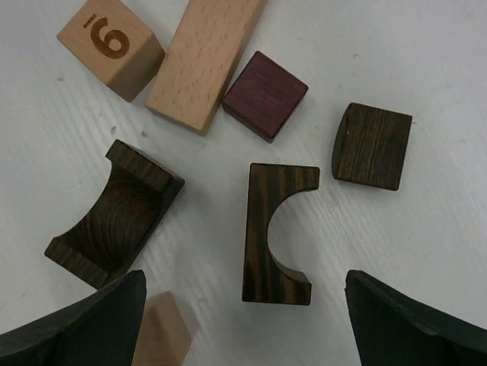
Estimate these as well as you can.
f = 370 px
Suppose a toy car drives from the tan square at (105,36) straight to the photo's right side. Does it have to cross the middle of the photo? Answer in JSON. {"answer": "yes"}
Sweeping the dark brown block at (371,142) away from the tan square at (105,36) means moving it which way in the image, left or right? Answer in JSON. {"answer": "right"}
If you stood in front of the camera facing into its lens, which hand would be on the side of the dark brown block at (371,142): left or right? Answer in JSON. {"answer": "left"}
